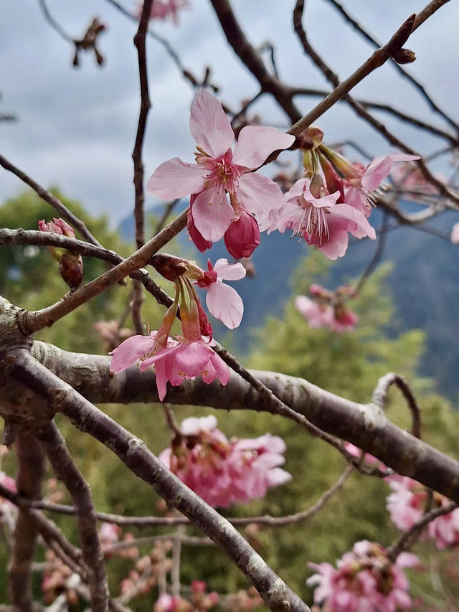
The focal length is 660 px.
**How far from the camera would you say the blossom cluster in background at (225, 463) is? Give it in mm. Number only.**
318

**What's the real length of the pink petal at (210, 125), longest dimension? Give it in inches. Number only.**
0.6

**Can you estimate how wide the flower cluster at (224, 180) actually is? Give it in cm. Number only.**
3.7

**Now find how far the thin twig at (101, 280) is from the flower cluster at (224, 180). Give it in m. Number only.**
0.039

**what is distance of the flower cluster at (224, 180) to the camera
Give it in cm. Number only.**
16.4

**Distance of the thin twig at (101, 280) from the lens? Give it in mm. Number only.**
162

